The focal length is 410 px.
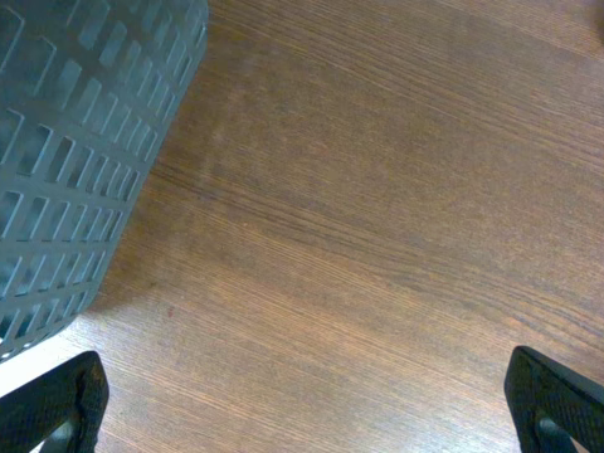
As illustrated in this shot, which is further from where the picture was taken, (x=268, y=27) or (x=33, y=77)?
(x=268, y=27)

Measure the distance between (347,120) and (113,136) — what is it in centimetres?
21.3

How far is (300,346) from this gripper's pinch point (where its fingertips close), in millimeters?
297

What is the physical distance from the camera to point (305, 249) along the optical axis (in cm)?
38.8

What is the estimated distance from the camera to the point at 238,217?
1.286 feet

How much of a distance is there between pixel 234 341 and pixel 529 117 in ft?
1.17

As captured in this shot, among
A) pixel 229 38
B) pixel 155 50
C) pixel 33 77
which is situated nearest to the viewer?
pixel 33 77

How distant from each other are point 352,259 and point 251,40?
0.24 m

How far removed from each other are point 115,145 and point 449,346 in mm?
331

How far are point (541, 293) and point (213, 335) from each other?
31.1 cm

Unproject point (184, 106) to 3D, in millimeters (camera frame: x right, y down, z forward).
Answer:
(-115, -118, 402)

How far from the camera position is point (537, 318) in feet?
1.24

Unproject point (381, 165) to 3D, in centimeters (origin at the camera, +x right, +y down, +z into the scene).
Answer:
(7.7, -5.9, 39.3)

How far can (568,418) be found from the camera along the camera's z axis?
73 mm

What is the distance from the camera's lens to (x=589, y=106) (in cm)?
39.1

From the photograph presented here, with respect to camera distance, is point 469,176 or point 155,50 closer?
point 155,50

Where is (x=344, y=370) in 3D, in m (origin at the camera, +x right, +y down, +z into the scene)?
(0.039, 0.134, 0.379)

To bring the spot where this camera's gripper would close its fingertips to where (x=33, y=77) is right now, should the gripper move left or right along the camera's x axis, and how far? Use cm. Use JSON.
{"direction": "left", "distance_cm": 12.0}

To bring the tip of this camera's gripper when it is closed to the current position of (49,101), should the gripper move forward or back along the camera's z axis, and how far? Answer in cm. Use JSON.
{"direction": "forward", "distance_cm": 10.5}

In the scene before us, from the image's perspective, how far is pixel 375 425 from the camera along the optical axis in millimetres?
374

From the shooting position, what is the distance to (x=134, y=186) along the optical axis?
1.212 feet

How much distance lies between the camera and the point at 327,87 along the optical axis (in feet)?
1.31

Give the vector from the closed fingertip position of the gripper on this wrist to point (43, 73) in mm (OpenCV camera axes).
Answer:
(-119, -104, 92)

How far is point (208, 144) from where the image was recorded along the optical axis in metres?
0.40

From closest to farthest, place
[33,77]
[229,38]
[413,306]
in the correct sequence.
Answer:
[33,77], [413,306], [229,38]

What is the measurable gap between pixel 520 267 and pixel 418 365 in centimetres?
13.4
